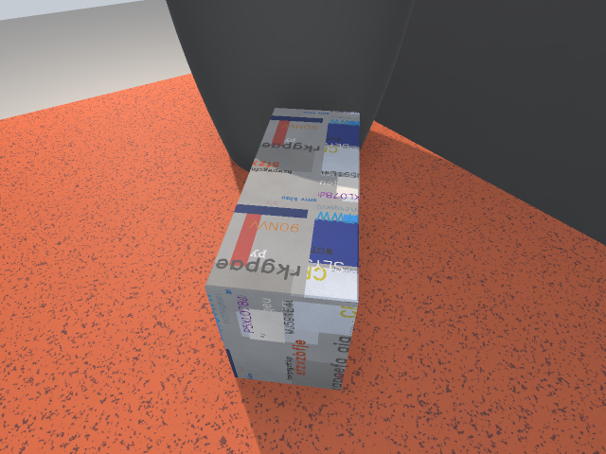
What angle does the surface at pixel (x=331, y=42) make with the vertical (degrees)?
6
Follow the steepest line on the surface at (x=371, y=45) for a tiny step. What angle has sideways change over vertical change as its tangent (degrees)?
6
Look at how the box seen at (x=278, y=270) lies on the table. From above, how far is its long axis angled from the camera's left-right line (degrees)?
83
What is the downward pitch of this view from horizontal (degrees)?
44
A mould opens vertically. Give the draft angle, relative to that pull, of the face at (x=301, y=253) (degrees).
90
